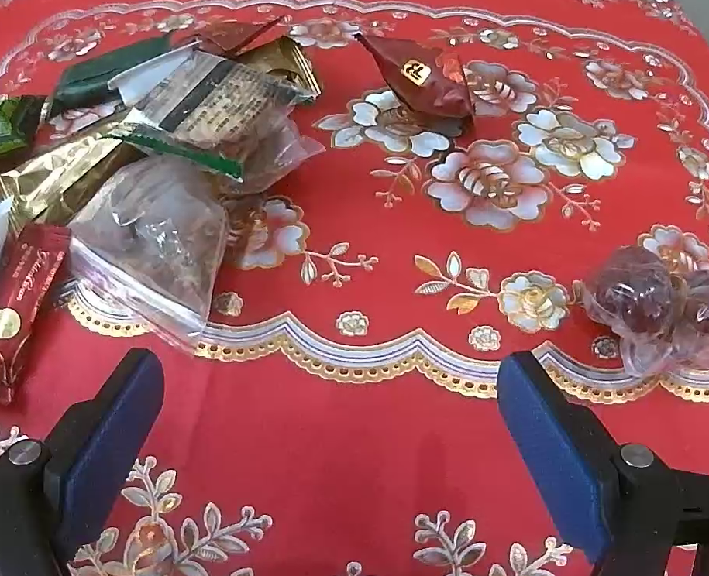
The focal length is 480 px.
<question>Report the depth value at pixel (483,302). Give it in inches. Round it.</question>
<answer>The camera is 7 in from pixel (483,302).</answer>
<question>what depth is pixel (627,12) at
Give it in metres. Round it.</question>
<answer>Close to 0.32 m.</answer>
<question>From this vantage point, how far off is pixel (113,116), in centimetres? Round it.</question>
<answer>It's roughly 20 cm from the lens.</answer>
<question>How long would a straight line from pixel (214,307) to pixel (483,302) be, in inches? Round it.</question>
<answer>roughly 4 in</answer>
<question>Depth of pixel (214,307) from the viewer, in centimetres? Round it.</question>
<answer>Somewhere near 18 cm.</answer>
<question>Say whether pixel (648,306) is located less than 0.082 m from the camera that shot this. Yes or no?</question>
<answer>no</answer>
